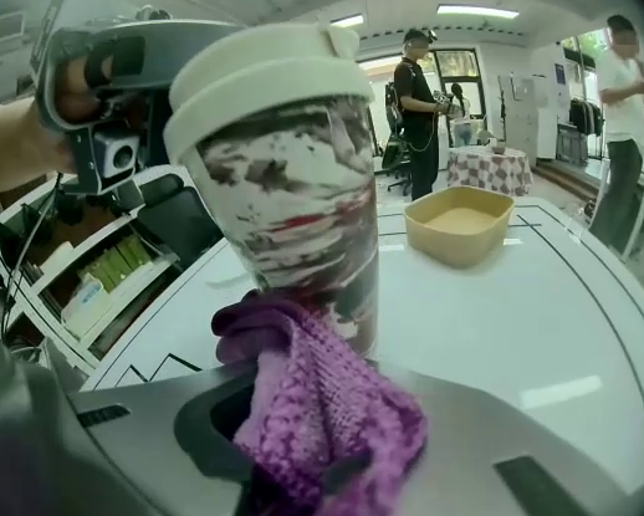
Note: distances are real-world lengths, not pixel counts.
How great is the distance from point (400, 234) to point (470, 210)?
0.443ft

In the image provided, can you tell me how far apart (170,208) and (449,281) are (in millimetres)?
1636

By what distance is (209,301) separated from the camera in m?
0.276

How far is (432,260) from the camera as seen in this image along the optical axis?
0.237m

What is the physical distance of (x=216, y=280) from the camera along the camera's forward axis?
0.328 m

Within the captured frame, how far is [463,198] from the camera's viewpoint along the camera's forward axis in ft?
0.942

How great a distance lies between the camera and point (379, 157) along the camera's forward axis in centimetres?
417.4

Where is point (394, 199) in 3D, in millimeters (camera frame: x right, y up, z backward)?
(1119, 887, -2761)

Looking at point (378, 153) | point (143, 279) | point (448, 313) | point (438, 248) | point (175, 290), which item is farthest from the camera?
point (378, 153)

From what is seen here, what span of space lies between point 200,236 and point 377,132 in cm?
453.6

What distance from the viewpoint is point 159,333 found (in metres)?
0.229

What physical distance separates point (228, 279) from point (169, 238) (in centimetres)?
120.3

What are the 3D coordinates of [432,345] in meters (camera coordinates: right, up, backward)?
(0.100, -0.077, -0.151)

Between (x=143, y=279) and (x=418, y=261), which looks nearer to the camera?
(x=418, y=261)

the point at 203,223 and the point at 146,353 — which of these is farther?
the point at 203,223

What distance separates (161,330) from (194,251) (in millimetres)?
1245

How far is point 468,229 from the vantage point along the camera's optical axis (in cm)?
26.5

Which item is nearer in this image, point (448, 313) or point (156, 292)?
point (448, 313)

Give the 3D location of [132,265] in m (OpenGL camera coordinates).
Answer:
(-1.508, -0.055, -1.077)

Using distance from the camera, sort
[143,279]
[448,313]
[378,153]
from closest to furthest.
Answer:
[448,313] → [143,279] → [378,153]

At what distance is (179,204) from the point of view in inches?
47.51

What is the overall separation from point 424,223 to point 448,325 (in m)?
0.206

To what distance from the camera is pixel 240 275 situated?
0.321 m
